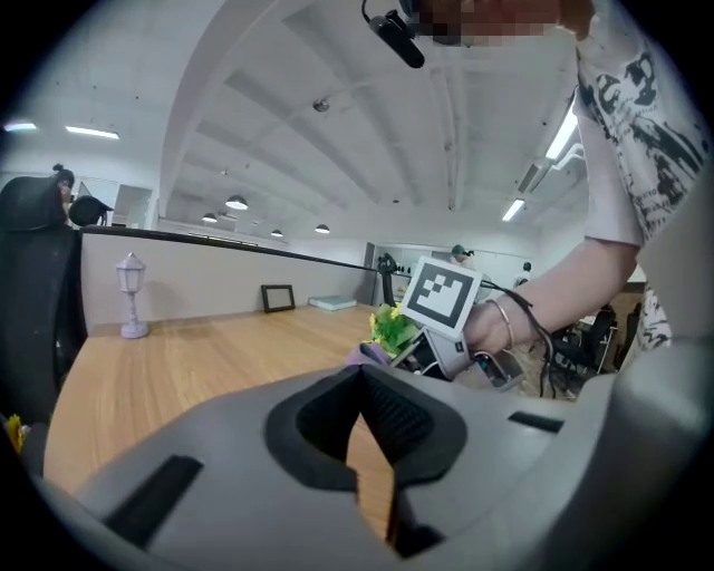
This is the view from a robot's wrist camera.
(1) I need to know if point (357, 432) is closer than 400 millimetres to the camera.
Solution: yes
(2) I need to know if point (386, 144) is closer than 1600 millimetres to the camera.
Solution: no
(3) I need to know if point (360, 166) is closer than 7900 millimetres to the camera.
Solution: yes
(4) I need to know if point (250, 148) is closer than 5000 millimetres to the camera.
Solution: yes
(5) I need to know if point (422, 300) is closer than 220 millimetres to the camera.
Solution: yes
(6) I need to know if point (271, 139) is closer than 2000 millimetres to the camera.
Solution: no
